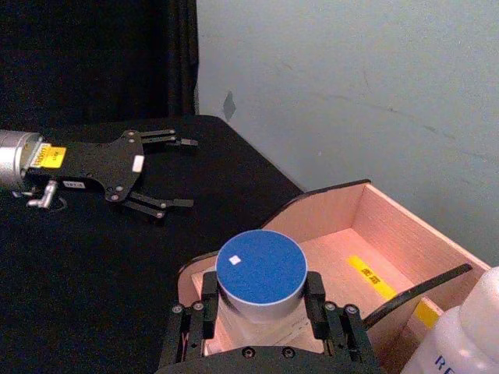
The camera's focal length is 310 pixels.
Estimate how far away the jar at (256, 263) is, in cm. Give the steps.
Actual size ≈ 4.7 cm
Endpoints: (236, 235), (292, 311)
Apparent size = √((292 − 236)² + (311 − 235)²) = 94 px
Depth = focal length × actual size / apparent size = 310 × 4.7 / 94 = 15.5 cm
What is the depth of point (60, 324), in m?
0.291
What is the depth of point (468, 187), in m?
0.294
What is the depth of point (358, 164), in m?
0.417
